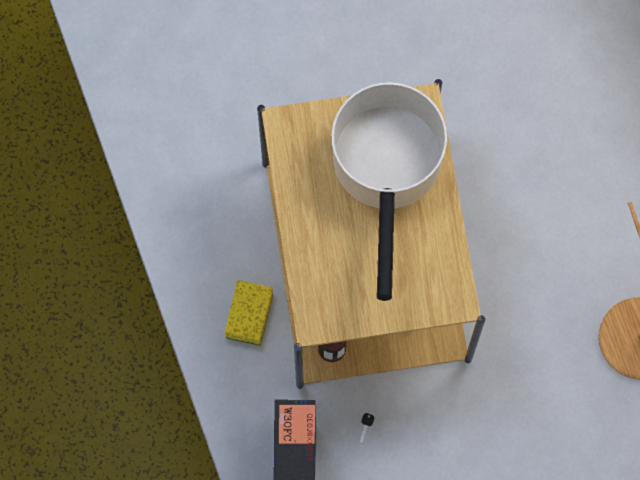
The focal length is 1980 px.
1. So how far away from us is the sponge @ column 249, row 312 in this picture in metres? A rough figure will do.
about 3.2m
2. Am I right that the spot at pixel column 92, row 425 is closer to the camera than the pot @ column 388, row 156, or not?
no
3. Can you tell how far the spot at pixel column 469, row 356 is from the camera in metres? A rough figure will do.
about 3.1m
